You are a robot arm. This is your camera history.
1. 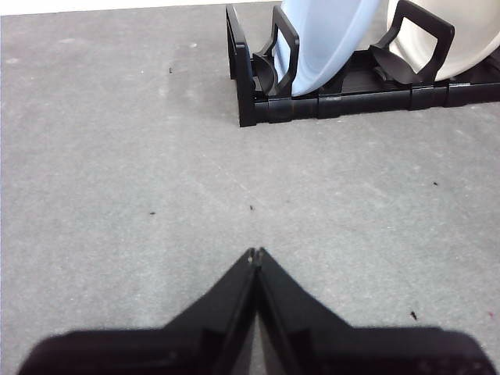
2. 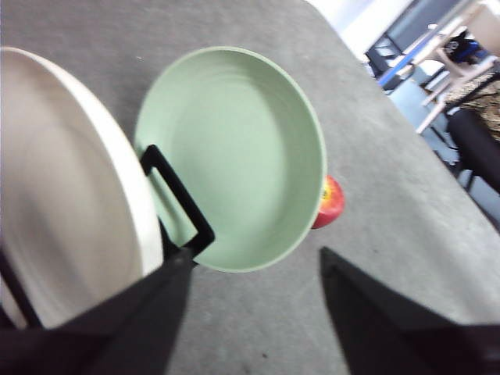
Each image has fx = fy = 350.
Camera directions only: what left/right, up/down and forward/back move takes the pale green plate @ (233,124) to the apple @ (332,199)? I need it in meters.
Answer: Right by 0.115 m / down by 0.073 m / forward by 0.108 m.
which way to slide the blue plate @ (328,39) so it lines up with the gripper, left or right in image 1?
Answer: Left.
